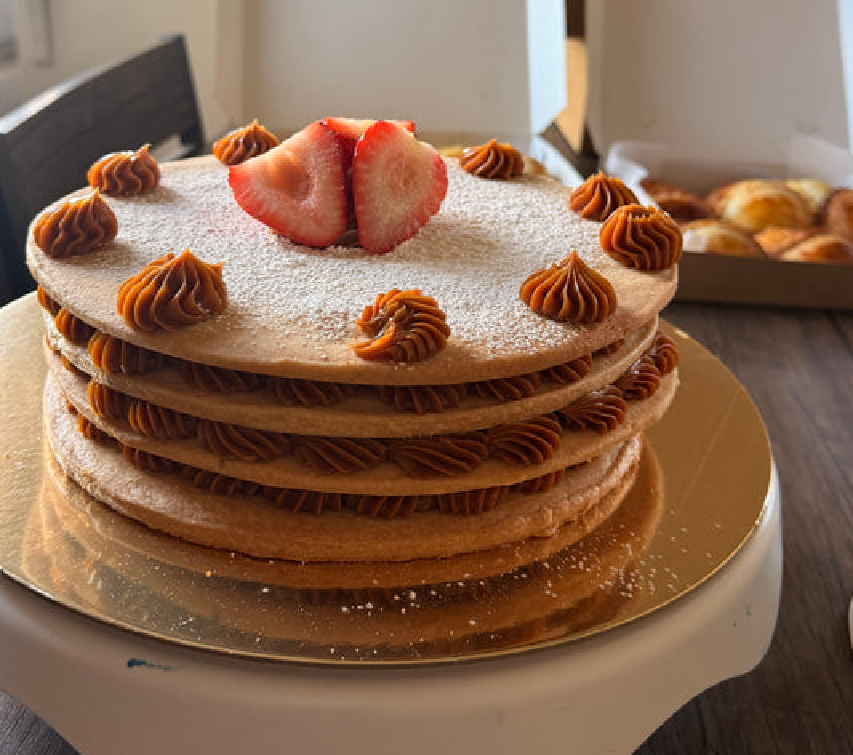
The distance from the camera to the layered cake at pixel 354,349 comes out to 0.437 meters.
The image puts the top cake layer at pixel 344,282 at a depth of 0.485 meters.
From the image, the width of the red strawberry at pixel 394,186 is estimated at 0.031 meters.
